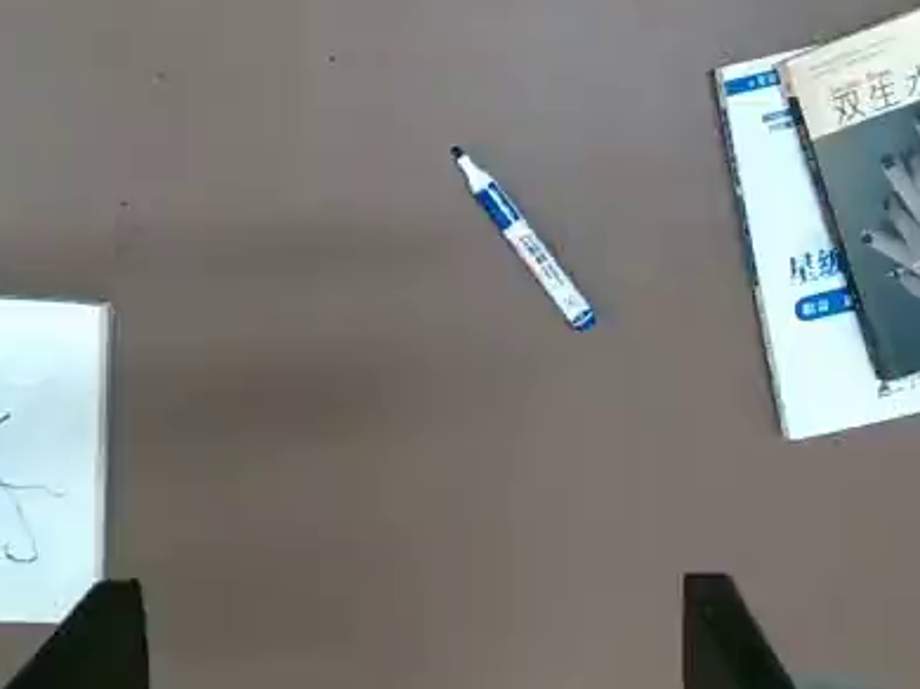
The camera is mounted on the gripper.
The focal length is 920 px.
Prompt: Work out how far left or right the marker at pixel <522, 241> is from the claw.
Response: 3.7 cm to the right or so.

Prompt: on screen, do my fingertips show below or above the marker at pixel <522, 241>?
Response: In the picture, the fingertips are below the marker at pixel <522, 241>.

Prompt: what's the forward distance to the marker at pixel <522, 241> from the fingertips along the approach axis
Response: About 40.4 cm, forward only.

